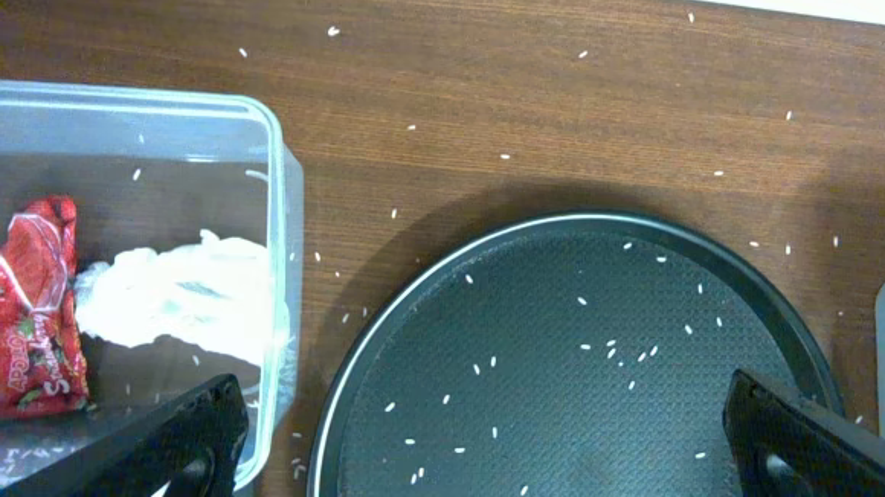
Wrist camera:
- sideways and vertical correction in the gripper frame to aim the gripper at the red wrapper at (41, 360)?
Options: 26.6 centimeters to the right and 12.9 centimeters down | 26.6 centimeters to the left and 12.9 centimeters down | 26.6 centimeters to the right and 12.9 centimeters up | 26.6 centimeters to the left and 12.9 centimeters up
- 26.6 centimeters to the left and 12.9 centimeters down
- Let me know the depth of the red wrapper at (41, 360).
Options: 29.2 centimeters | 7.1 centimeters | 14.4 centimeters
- 29.2 centimeters
